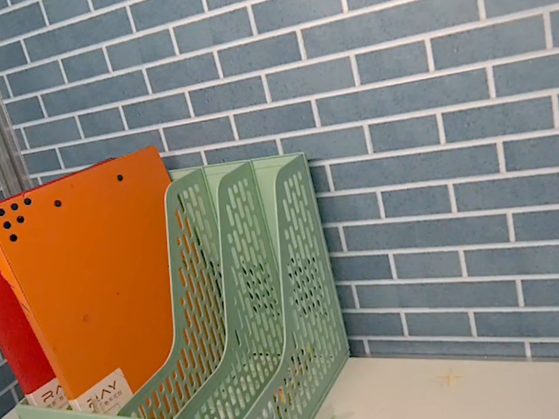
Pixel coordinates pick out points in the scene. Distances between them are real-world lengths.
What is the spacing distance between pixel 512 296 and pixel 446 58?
0.281 meters

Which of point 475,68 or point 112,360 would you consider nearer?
point 475,68

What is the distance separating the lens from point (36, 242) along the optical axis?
65.8 cm

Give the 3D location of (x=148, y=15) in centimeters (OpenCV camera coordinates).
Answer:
(-17.7, -24.9, 75.1)

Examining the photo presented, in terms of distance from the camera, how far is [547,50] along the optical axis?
543 mm

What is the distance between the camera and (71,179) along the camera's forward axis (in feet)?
2.271

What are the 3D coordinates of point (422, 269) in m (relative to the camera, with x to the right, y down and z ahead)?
(0.186, 0.071, 0.701)

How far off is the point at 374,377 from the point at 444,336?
10.5 centimetres

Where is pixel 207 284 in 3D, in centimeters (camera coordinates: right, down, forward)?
(-9.6, 9.6, 77.6)

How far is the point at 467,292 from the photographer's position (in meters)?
0.682

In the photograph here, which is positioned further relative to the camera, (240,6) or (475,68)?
(240,6)

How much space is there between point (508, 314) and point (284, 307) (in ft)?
0.904

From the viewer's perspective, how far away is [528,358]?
26.45 inches

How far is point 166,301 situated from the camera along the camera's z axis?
74.9 centimetres

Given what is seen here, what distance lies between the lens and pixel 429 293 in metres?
0.707

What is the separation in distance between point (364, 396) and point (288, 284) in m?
0.171

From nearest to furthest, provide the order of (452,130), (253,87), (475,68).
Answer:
(475,68)
(452,130)
(253,87)

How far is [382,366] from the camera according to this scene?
2.424 feet

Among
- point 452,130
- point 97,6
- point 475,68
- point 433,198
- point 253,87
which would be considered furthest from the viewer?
point 97,6

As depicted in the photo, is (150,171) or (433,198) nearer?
(433,198)

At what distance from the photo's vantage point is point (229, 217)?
0.695m

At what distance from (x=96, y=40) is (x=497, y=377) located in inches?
27.22

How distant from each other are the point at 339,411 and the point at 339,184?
0.261m
